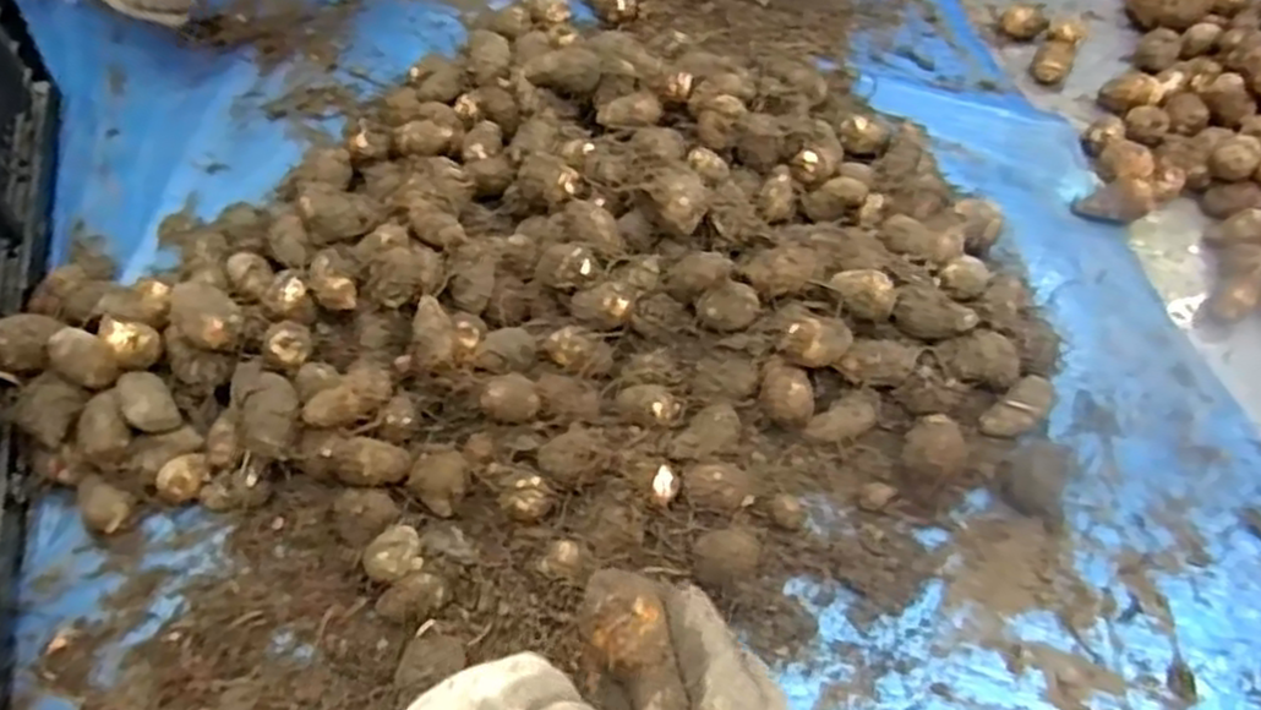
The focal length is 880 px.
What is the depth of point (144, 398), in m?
0.616
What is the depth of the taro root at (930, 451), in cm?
65.2
